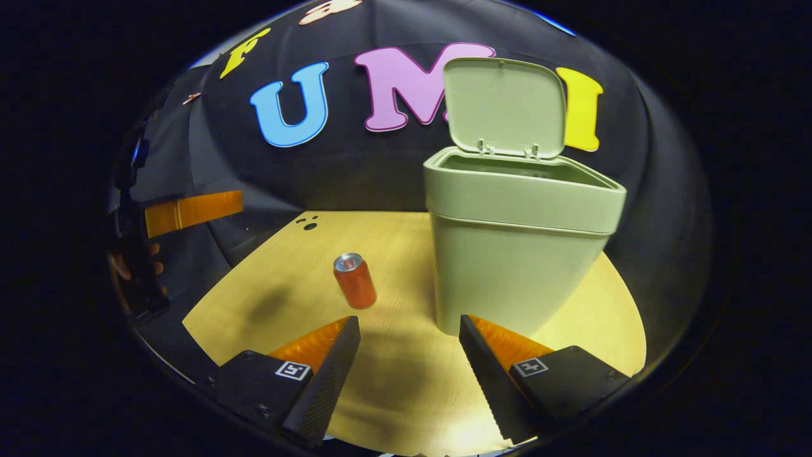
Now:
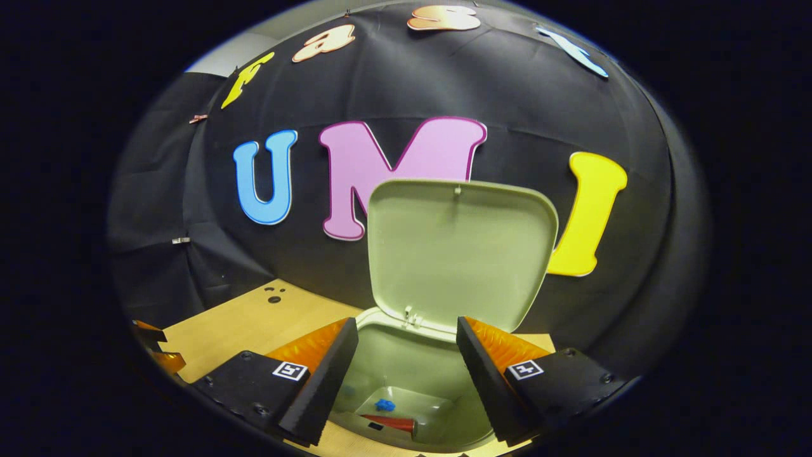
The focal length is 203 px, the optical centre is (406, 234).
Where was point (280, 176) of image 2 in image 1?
[312, 97]
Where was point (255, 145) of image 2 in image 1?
[278, 83]
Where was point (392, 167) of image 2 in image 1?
[427, 72]
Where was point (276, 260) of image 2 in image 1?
[304, 189]
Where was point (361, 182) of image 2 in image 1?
[401, 83]
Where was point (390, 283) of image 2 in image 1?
[463, 125]
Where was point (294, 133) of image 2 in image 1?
[324, 63]
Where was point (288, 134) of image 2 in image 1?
[317, 66]
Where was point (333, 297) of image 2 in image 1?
[370, 208]
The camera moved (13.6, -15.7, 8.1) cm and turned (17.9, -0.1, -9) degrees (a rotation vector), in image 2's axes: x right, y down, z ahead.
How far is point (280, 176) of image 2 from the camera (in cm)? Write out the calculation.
In image 1: (312, 97)
Lens distortion: too large to triangulate
Depth by eye ≈ 45.8 cm
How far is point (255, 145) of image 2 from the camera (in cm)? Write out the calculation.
In image 1: (278, 83)
Lens distortion: too large to triangulate
Depth by eye ≈ 43.2 cm
